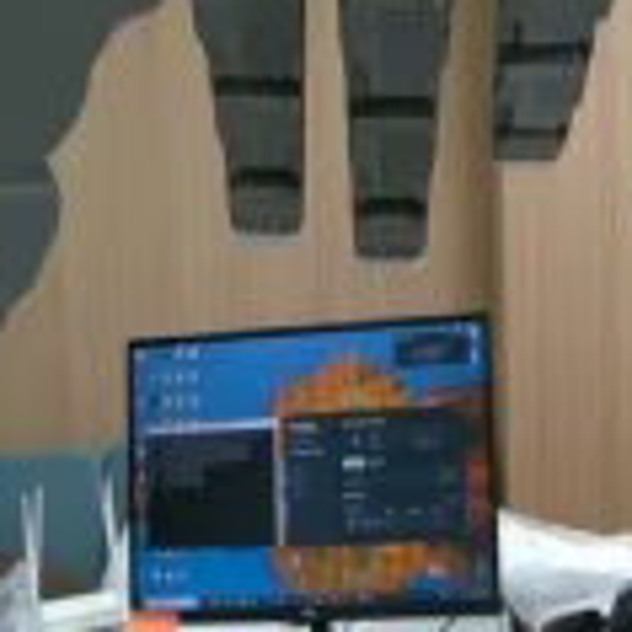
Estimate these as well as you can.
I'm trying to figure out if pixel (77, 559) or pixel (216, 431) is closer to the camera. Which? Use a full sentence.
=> Looking at pixel (77, 559) and pixel (216, 431), what sits nearer the lens is pixel (216, 431).
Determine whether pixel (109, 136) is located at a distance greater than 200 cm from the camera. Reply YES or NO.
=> YES
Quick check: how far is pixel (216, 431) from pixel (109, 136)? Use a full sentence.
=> Going straight from pixel (216, 431) to pixel (109, 136) covers 195 cm.
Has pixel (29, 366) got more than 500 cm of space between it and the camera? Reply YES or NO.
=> NO
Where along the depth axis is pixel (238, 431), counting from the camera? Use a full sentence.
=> The depth of pixel (238, 431) is 110 cm.
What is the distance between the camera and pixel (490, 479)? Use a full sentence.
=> Measured from the camera, pixel (490, 479) is 103 cm away.
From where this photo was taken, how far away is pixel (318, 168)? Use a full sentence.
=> The depth of pixel (318, 168) is 281 cm.
